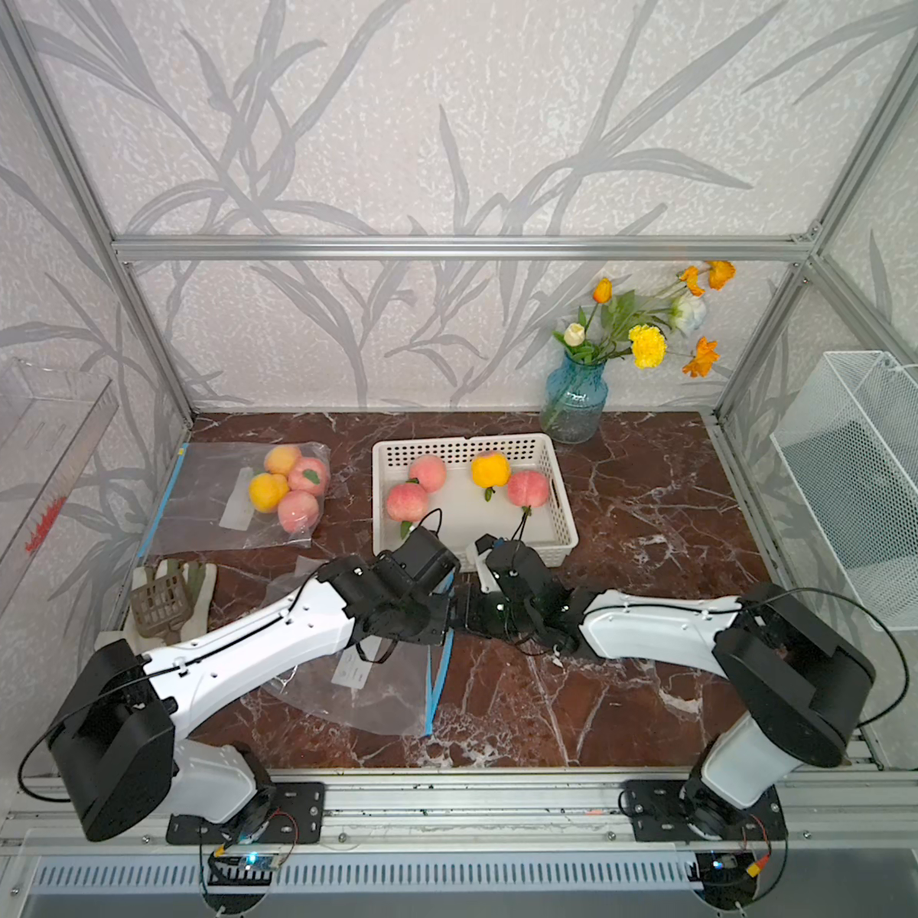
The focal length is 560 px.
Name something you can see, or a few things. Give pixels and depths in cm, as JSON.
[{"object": "white plastic fruit basket", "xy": [462, 489], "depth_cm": 110.3}, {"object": "pink peach bottom", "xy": [308, 473], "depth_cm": 104.4}, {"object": "clear zip-top bag blue zipper", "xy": [220, 495], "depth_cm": 108.7}, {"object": "pink peach", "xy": [404, 502], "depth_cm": 100.0}, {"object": "pink peach", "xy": [526, 489], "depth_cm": 102.9}, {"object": "orange yellow artificial flowers", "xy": [613, 325], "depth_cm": 102.5}]
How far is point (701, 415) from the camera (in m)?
1.25
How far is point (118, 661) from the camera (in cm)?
43.6
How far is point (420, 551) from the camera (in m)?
0.63
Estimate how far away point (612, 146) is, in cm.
86.4
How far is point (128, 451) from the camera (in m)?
1.06
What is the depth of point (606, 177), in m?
0.90
